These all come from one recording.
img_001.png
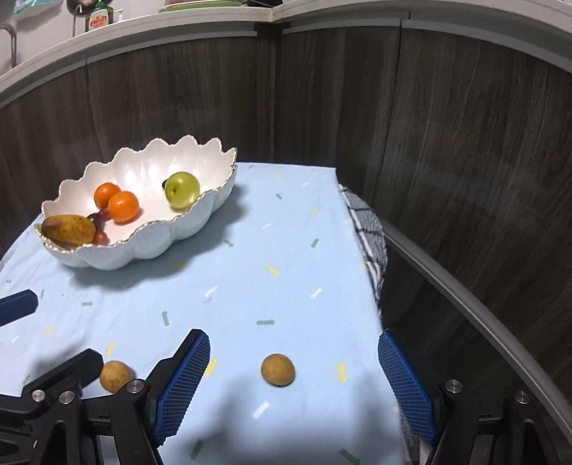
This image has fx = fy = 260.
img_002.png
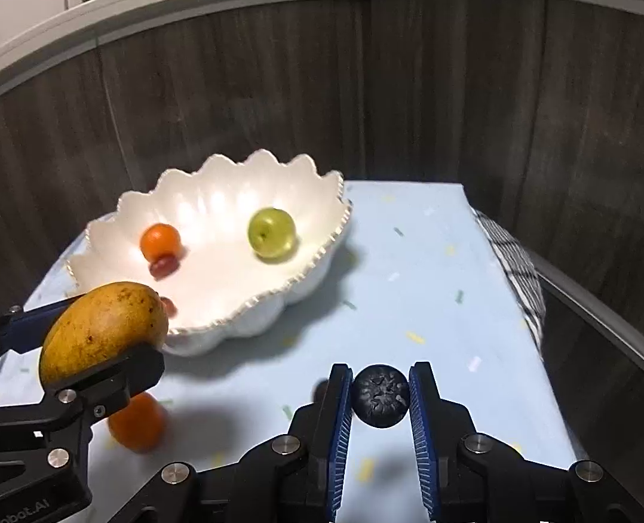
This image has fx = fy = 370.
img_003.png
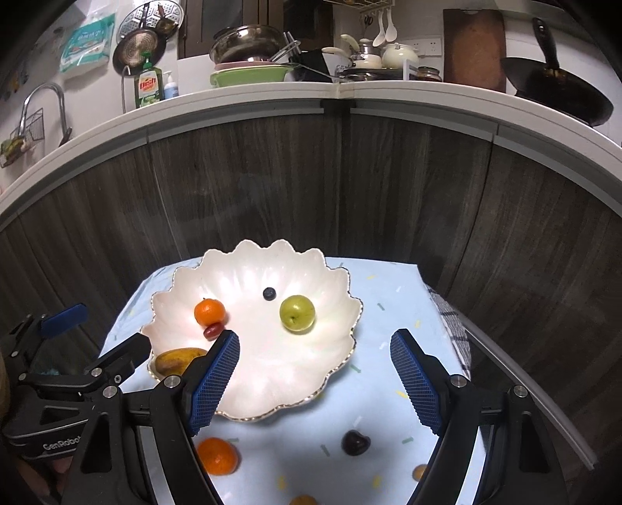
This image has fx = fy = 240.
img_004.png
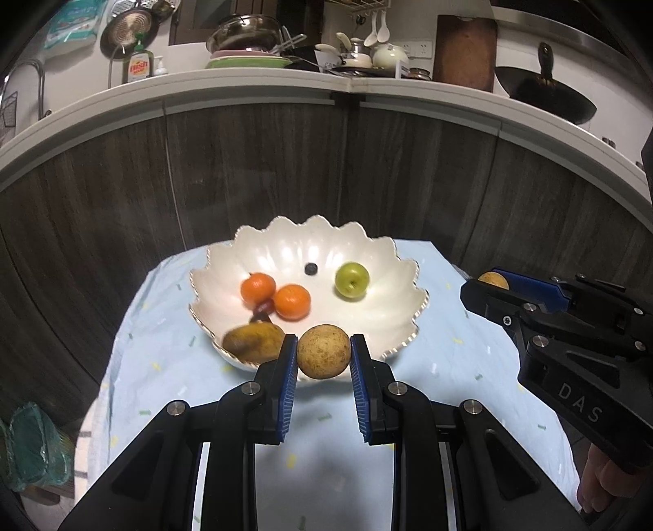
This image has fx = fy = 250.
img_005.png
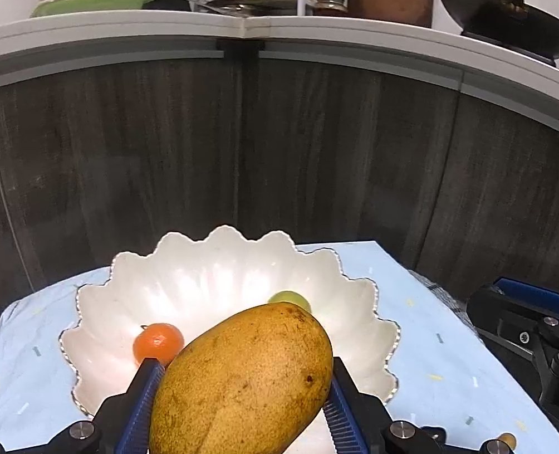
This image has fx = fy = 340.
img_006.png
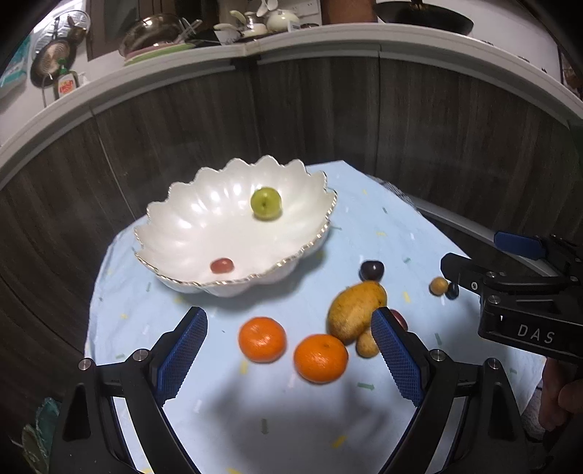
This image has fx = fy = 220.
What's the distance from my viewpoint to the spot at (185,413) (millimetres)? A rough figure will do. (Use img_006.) 155 millimeters
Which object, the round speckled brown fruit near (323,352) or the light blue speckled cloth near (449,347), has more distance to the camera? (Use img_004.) The light blue speckled cloth
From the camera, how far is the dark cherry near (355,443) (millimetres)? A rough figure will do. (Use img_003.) 188 millimeters
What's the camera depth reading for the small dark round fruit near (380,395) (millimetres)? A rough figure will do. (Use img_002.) 103 millimeters
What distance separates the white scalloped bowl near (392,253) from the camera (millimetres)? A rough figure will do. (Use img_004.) 352 millimeters
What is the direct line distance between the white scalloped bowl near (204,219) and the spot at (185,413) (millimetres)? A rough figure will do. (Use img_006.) 301 millimeters
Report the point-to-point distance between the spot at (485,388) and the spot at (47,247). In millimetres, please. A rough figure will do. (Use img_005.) 574 millimeters
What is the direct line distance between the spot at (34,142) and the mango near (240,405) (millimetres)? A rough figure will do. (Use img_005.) 420 millimeters
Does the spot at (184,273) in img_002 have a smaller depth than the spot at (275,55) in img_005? Yep
